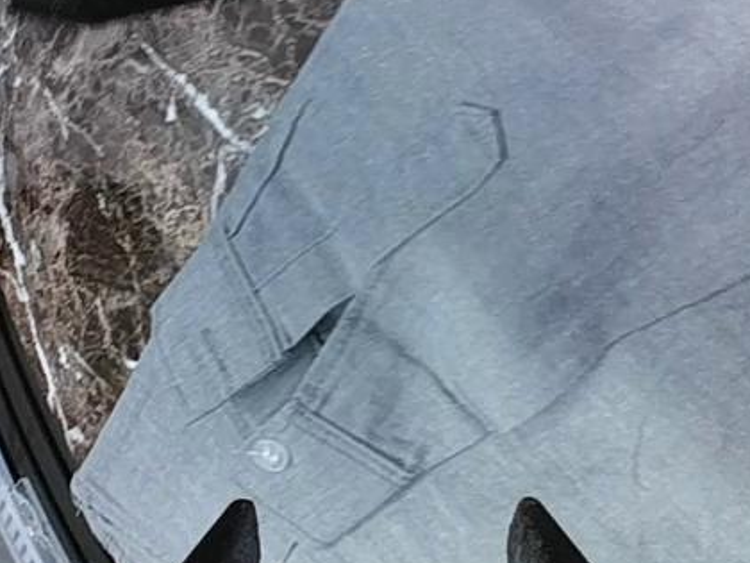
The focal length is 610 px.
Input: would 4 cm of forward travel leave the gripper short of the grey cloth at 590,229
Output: Yes.
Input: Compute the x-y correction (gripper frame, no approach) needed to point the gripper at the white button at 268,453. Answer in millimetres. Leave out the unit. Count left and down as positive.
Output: 42, 79
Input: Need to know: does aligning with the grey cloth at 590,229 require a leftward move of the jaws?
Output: No.
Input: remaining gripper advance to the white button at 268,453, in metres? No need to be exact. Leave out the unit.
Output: 0.09
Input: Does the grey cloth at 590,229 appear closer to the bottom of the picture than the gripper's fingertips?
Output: No.
